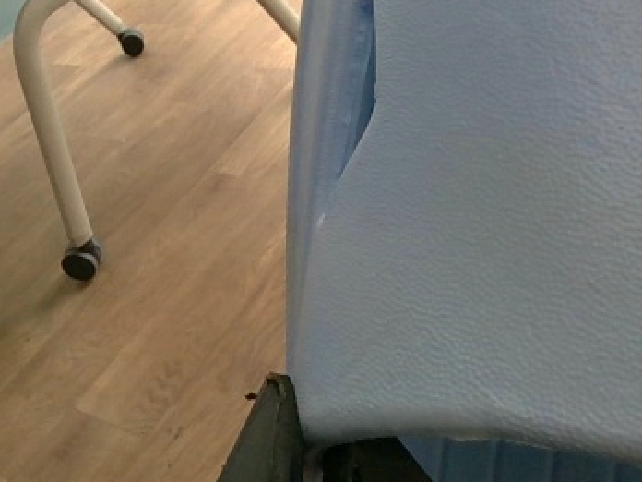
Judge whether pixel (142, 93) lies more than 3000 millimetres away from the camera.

nope

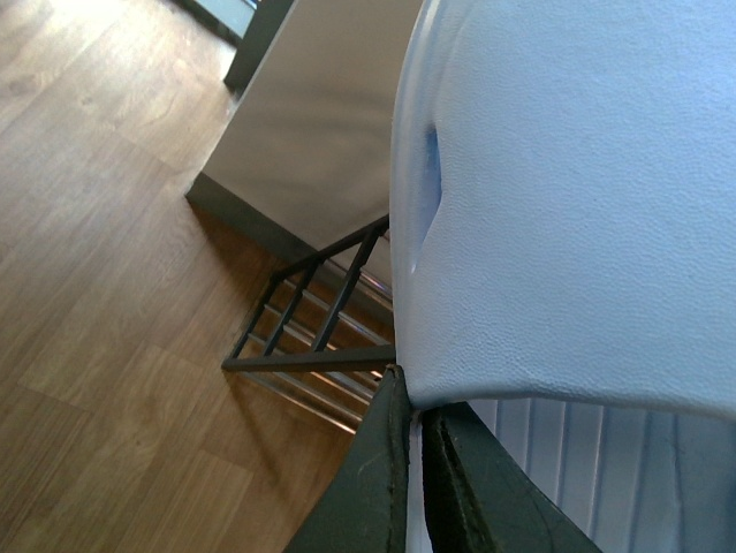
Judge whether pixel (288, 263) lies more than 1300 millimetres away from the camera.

nope

